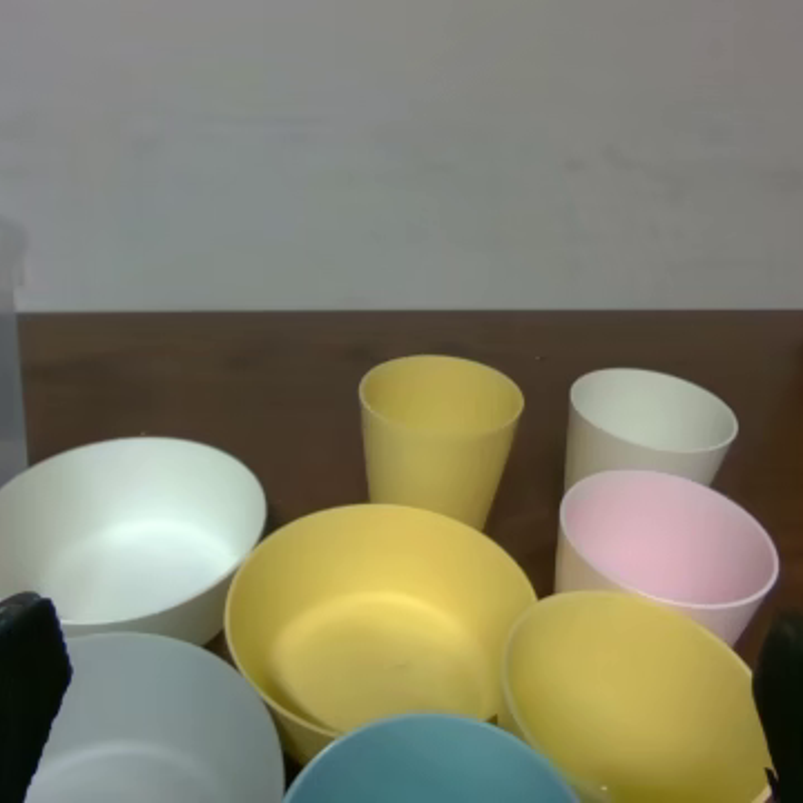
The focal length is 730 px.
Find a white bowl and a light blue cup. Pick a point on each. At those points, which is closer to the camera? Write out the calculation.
White bowl: at (121, 531), depth ≈ 35.6 cm
Light blue cup: at (422, 757), depth ≈ 19.4 cm
Comparison: 19.4 < 35.6
Closer to the camera: light blue cup
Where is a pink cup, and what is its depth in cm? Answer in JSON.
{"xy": [661, 538], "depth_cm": 30.6}
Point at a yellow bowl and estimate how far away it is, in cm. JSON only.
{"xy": [378, 594], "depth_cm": 33.4}
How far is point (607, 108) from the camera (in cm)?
58.5
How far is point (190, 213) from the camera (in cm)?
57.1
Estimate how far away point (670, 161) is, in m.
0.62
